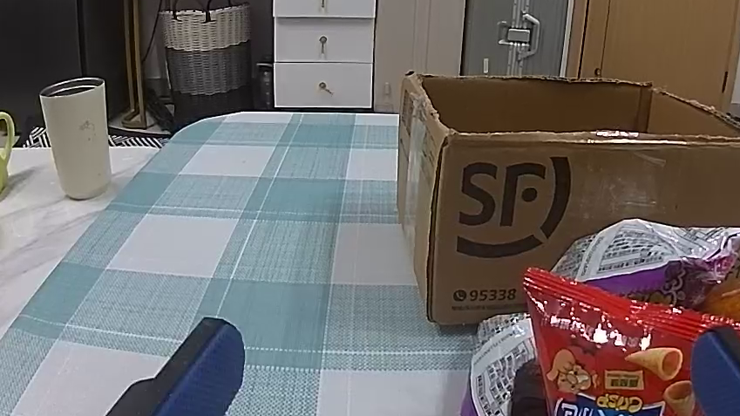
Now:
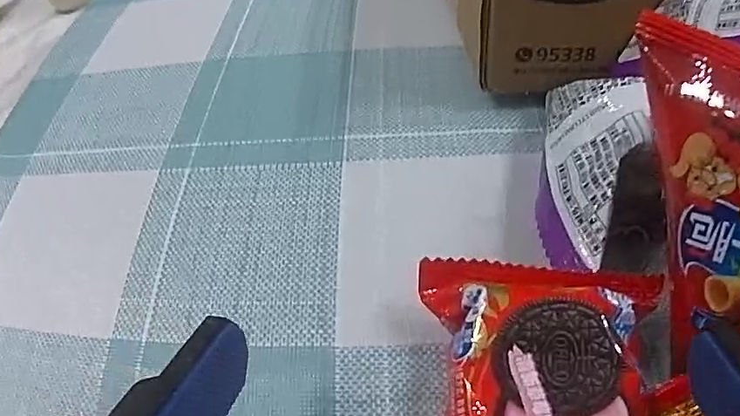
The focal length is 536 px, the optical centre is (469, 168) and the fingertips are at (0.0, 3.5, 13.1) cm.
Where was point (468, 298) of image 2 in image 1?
out of view
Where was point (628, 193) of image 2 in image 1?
[529, 396]
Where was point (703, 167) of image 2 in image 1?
[568, 372]
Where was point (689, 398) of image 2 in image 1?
out of view
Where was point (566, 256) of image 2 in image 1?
out of view
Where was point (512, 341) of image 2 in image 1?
out of view
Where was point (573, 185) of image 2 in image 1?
[485, 389]
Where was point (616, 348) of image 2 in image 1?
out of view
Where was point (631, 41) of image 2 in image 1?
[524, 289]
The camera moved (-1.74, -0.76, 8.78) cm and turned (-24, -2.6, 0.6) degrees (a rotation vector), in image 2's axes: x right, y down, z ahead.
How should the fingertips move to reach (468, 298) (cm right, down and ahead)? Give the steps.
Match in image 1: out of view, so can't triangulate
Depth by eye ≈ 16.6 cm
Right of the camera = (x − centre x) × depth / focal length = (468 − 469) × 16.6 / 536 = 0.0 cm
Down from the camera = (y − centre y) × depth / focal length = (298 − 168) × 16.6 / 536 = 4.0 cm
Offset = (right, down, depth) − fingertips = (0.0, 4.0, 16.6) − (0.0, 3.5, 13.1) = (0.0, 0.5, 3.5) cm
Would closing now pinch that exact spot? no
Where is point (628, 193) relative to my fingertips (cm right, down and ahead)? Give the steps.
Match in image 1: (529, 396)
Lens distortion: noticeable, but triangulation still works here
Without the rotation = (529, 396) rotated by (24, 2.6, -0.6) degrees = (549, 159)
Disparity in x = 549 − 628 = -79 px
Pixels from centre = 549 − 469 = 80 px
Depth = (focal length × move right − pixels from centre × move ahead) / disparity = (536 × (-1.74) − 80 × 8.78) / (-79) = (-932.64 − 702.4) / (-79) = -1635.04 / (-79) = 20.7 cm
Right of the camera ≈ 6.4 cm
Down from the camera ≈ 1.0 cm
Offset = (right, down, depth) − fingertips = (6.4, 1.0, 20.7) − (0.0, 3.5, 13.1) = (6.4, -2.5, 7.6) cm
Would closing now pinch that exact spot? no
